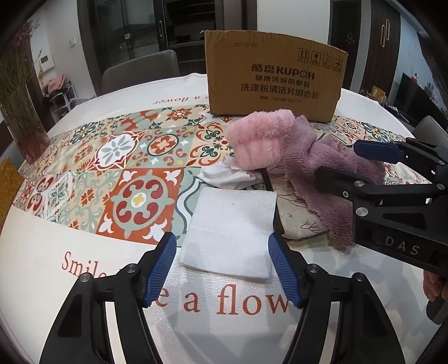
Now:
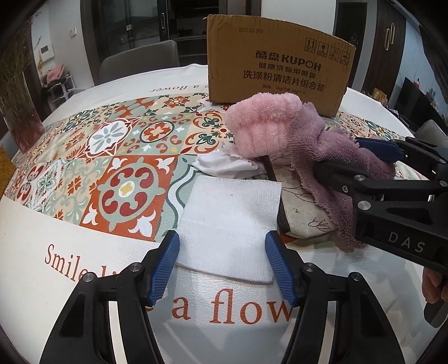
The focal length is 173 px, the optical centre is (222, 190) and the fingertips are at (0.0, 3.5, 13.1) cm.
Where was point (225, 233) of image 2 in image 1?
[227, 238]
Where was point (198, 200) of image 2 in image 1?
[203, 209]
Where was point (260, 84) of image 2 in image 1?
[257, 96]
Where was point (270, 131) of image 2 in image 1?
[265, 147]
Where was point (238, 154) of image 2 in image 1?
[238, 167]
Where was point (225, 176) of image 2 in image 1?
[227, 186]
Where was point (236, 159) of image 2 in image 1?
[236, 171]
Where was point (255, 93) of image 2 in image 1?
[251, 111]
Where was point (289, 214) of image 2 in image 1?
[283, 218]
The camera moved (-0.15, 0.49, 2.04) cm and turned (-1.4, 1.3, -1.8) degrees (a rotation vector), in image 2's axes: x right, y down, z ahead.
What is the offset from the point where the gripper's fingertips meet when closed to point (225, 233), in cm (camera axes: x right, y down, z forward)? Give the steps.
Same point in image 1: (227, 238)
Lens distortion: small
Corrected for the turn = (227, 238) rotated by (1.4, -1.3, 1.8) degrees = (222, 234)
Disparity in x = 222 - 225 = -3 px, too small to triangulate
Depth by eye ≈ 12.6 cm
Right of the camera = (x - centre x) * depth / focal length = (225 - 222) * 12.6 / 173 = 0.2 cm
Down from the camera = (y - centre y) * depth / focal length = (233 - 190) * 12.6 / 173 = 3.1 cm
Offset = (right, down, depth) - fingertips = (0.2, 3.1, 12.6) - (0.0, 3.5, 13.1) = (0.2, -0.4, -0.5) cm
If I closed now, would that point be between the fingertips? yes
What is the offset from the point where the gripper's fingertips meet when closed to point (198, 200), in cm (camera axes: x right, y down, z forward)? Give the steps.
Same point in image 1: (203, 209)
Lens distortion: small
Corrected for the turn = (203, 209) rotated by (1.4, -1.3, 1.8) degrees = (199, 204)
Disparity in y = 204 - 200 = 4 px, too small to triangulate
Depth by eye ≈ 14.4 cm
Right of the camera = (x - centre x) * depth / focal length = (198 - 222) * 14.4 / 173 = -2.0 cm
Down from the camera = (y - centre y) * depth / focal length = (200 - 190) * 14.4 / 173 = 0.8 cm
Offset = (right, down, depth) - fingertips = (-2.0, 0.8, 14.4) - (0.0, 3.5, 13.1) = (-2.0, -2.7, 1.3) cm
If I closed now, would that point be between the fingertips? no
